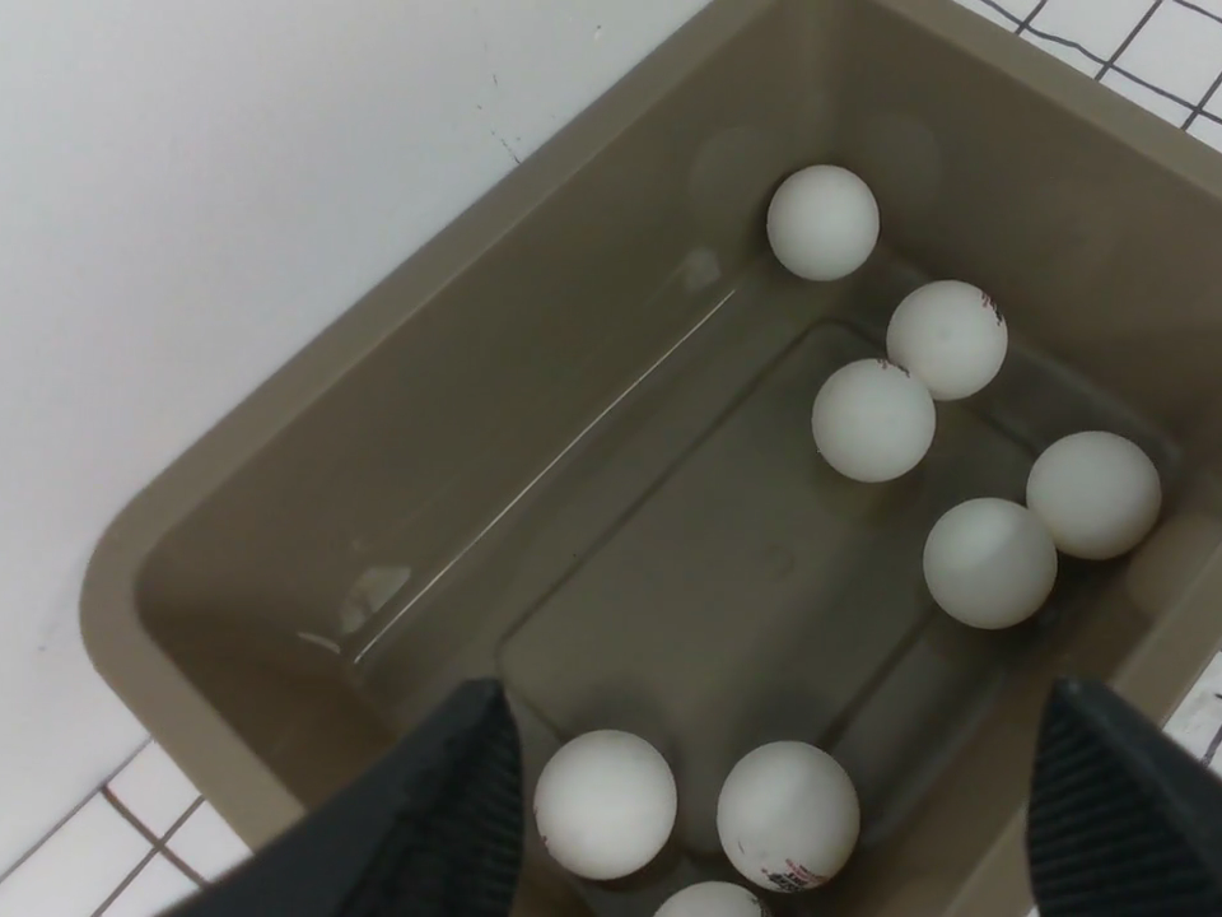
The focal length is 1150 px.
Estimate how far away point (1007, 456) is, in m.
0.41
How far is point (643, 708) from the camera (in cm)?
37.0
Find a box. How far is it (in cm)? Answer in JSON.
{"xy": [516, 494], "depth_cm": 39.8}
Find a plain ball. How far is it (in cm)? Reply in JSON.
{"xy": [1092, 479], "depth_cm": 36.5}
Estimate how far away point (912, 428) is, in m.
0.39
